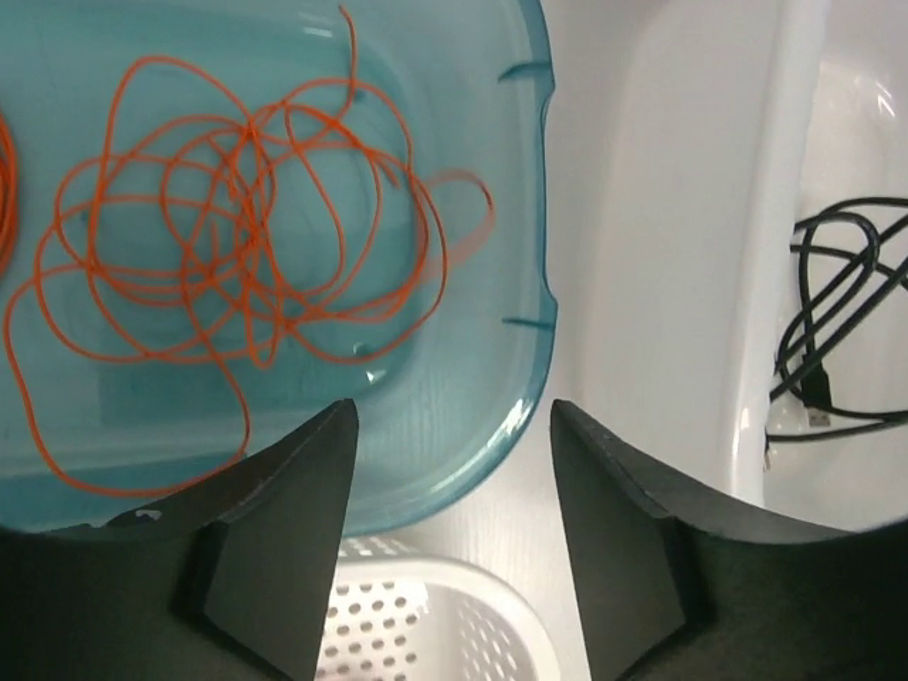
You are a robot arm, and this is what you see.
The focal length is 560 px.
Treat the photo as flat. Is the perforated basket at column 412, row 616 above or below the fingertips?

below

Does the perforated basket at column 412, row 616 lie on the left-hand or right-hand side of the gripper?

left

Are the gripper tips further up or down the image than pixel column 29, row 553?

up

